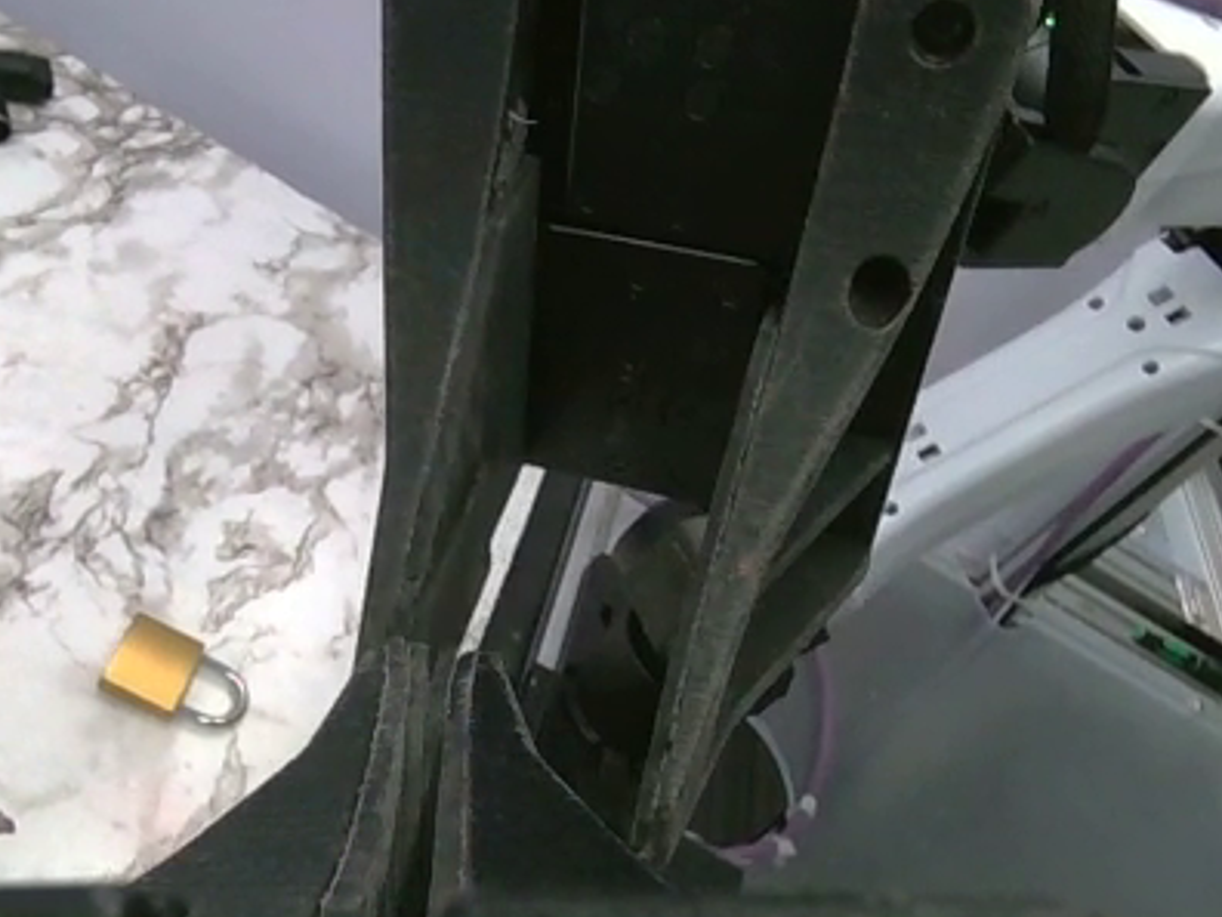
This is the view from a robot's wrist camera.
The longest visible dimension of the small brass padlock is 5.8cm.
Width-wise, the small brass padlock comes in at 3.2cm.
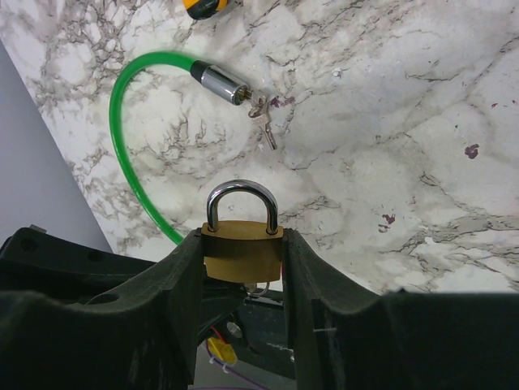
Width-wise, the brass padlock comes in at 3.7cm.
